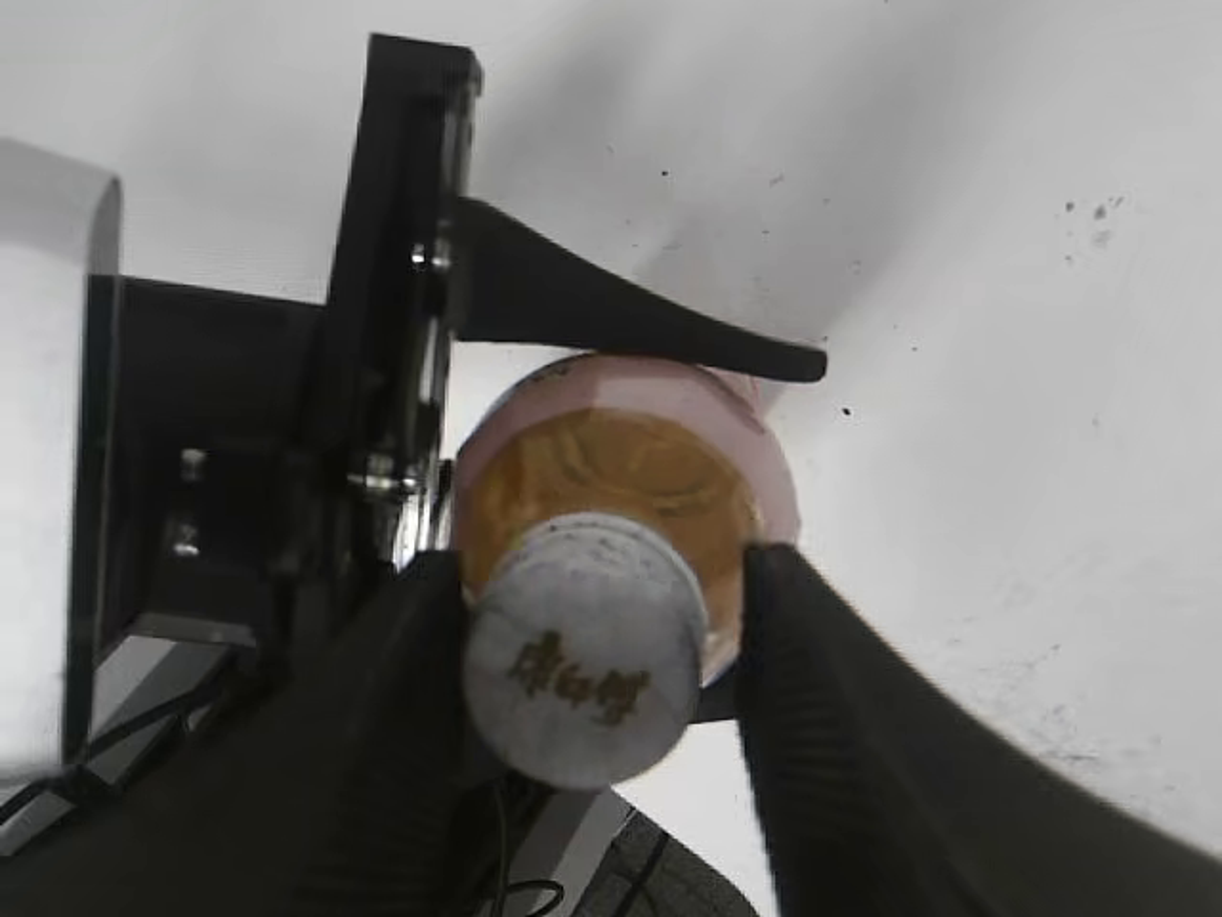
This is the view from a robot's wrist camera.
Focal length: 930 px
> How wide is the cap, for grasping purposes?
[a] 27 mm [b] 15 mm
a
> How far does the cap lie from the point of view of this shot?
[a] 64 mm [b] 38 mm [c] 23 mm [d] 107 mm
d
